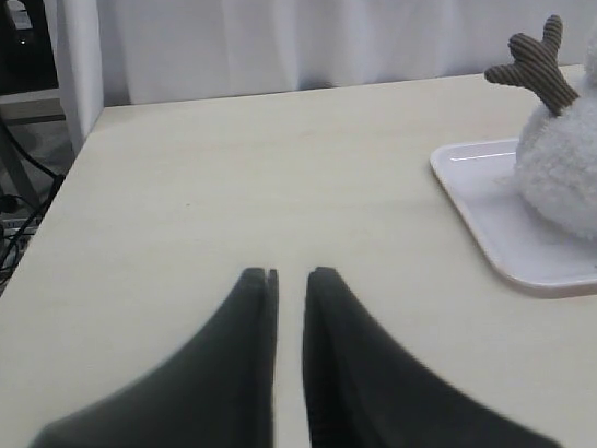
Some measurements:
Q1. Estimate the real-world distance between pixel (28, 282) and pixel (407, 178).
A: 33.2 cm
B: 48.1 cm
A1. A

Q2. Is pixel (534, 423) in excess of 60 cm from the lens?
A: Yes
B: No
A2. B

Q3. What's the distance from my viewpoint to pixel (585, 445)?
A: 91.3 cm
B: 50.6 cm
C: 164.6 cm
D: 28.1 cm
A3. D

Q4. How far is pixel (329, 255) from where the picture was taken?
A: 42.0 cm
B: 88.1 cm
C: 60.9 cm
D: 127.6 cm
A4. A

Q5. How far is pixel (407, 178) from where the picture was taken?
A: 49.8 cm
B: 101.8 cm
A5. A

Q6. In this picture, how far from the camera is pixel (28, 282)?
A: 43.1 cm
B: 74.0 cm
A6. A

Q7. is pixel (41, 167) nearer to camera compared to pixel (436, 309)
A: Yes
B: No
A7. B

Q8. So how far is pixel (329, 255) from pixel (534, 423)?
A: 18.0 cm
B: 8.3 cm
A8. A

